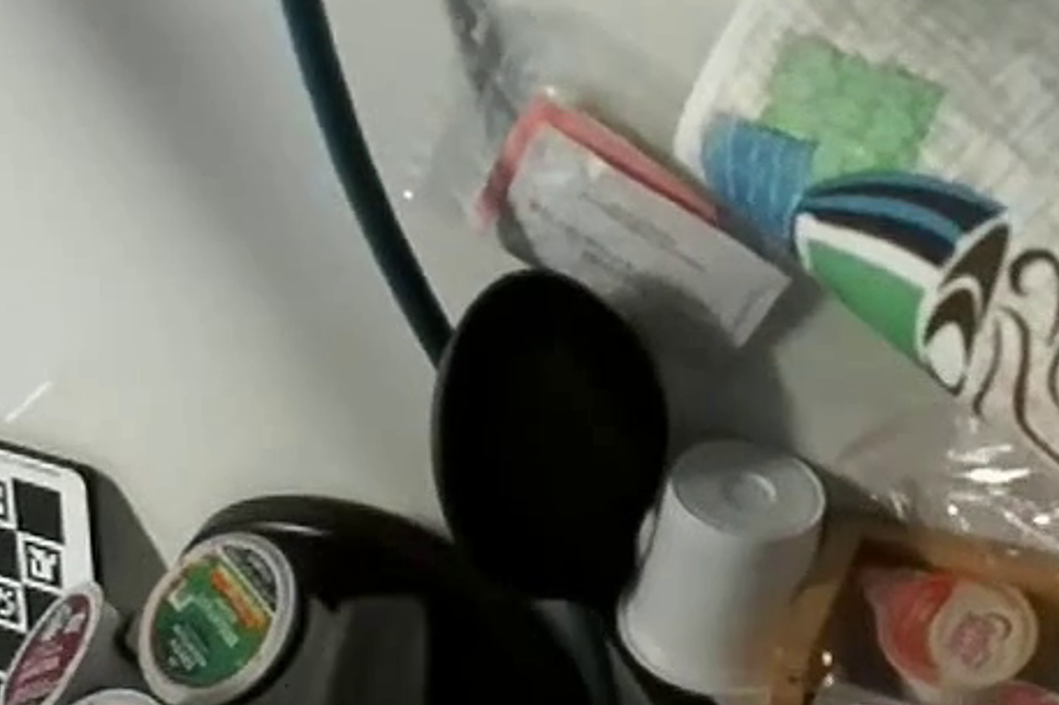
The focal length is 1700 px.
If you measured straight from the black spoon at pixel (548, 434) to the white pod at pixel (724, 562) with a ruler, what would you get?
1) 8.7 centimetres
2) 15.2 centimetres
3) 5.0 centimetres
3) 5.0 centimetres
How much distance separates the camera from the white pod?
1) 90.9 centimetres
2) 59.5 centimetres
3) 39.0 centimetres
4) 138.9 centimetres
3) 39.0 centimetres
Please tell me how long the white pod is.
1) 6.0 centimetres
2) 12.5 centimetres
3) 26.0 centimetres
1) 6.0 centimetres
Check whether the width of the white pod is under 8 centimetres.
1) Yes
2) No
1) Yes
Tell me how far into the scene the black spoon sits, measured from the camera.
1) 114.9 centimetres
2) 39.3 centimetres
3) 67.2 centimetres
2) 39.3 centimetres
